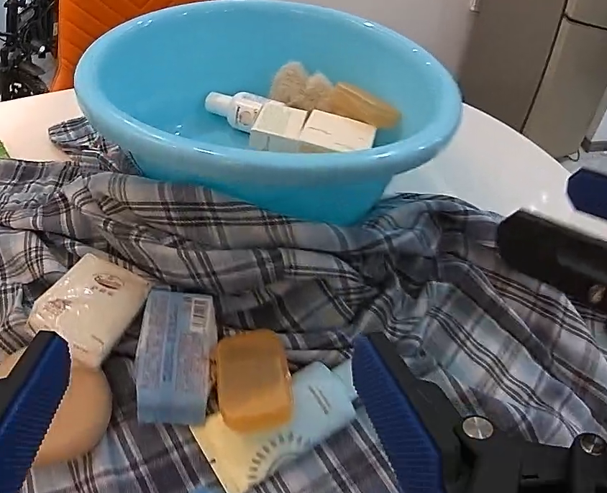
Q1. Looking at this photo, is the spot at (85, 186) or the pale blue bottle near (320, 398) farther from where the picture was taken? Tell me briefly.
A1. Farther: the spot at (85, 186)

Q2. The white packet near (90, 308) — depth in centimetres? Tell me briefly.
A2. Roughly 24.4 cm.

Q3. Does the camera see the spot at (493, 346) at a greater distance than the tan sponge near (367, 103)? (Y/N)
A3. N

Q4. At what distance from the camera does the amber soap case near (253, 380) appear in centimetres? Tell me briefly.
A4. That's 24.1 cm.

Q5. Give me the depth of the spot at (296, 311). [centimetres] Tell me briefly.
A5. Looks like 29.5 cm.

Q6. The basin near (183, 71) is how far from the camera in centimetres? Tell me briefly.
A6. About 41.1 cm.

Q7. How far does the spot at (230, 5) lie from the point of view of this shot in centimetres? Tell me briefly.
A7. Close to 41.1 cm.

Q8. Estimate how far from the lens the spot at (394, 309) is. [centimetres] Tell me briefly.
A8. The depth is 31.2 cm.

